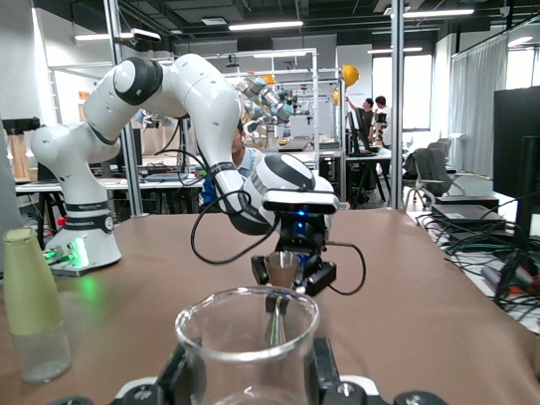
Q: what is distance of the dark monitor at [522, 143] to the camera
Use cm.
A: Around 95.8 cm.
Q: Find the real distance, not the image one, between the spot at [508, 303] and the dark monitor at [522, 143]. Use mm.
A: They're about 438 mm apart.
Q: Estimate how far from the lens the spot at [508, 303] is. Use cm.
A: I'd say 75.4 cm.
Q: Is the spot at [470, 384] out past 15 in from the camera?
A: yes
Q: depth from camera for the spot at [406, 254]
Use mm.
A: Around 1068 mm.
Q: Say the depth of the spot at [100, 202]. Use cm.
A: Around 106.0 cm.
